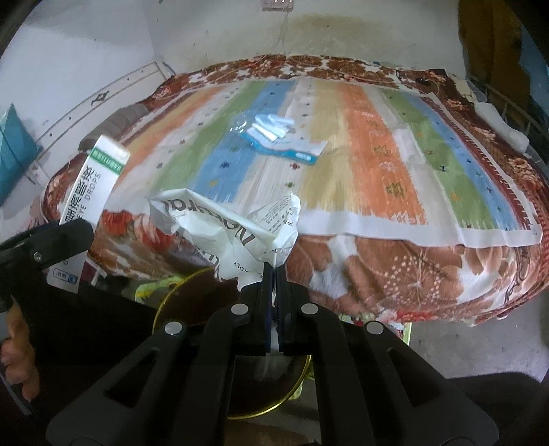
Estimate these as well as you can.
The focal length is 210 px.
- proximity winner the bed near 395,178 vs the spot at 270,297: spot at 270,297
- distance from camera to the spot at 196,94 (m): 0.886
- farther object (the spot at 384,169 | the spot at 446,266): spot at 384,169
- depth gap the spot at 96,274 vs the spot at 382,189 (m): 0.282
- distance camera to the spot at 342,278 (m): 0.280
- direct distance the spot at 384,169–the bed near 395,178 (m): 0.032
